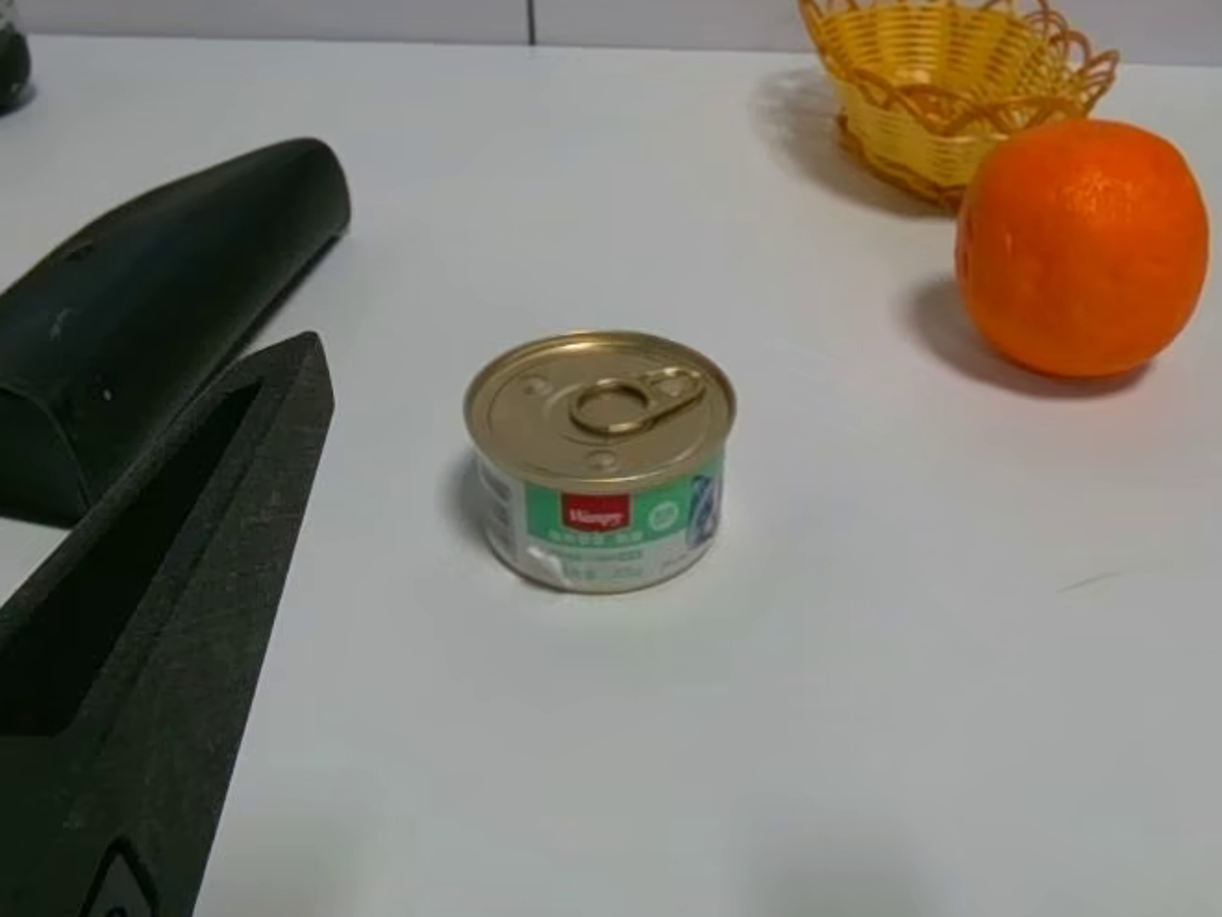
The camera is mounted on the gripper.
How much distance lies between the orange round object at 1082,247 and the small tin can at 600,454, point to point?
6.1 inches.
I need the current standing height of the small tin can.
1.4 inches.
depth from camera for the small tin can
11.0 inches.
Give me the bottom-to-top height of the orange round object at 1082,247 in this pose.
2.8 inches.
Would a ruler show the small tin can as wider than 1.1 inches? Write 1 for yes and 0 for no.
1
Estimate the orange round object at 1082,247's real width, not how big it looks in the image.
2.8 inches.
